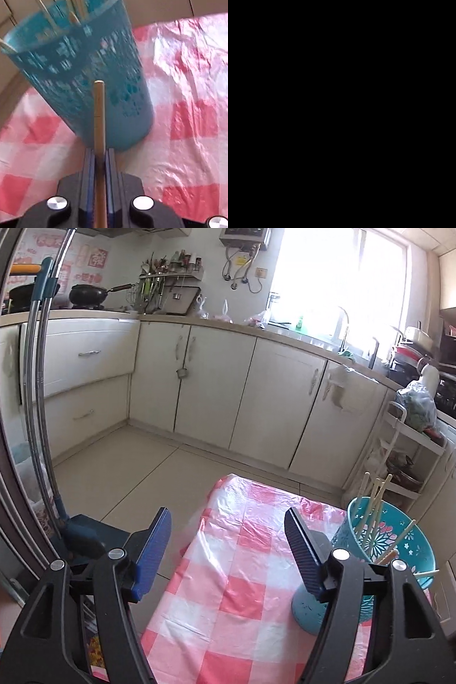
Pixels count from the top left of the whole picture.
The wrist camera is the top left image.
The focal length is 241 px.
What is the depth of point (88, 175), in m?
0.101
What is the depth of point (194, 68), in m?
0.320
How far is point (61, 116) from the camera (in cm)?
24.5
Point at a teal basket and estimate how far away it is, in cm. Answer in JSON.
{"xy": [84, 75], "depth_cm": 19.6}
